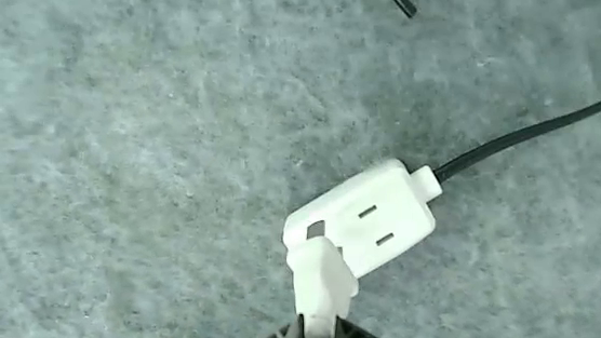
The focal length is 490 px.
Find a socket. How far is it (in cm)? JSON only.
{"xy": [362, 219], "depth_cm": 17.1}
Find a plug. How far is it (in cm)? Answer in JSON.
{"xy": [320, 276], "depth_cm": 13.6}
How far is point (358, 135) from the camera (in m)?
0.177
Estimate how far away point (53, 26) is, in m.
0.161
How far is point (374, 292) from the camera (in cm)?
20.3
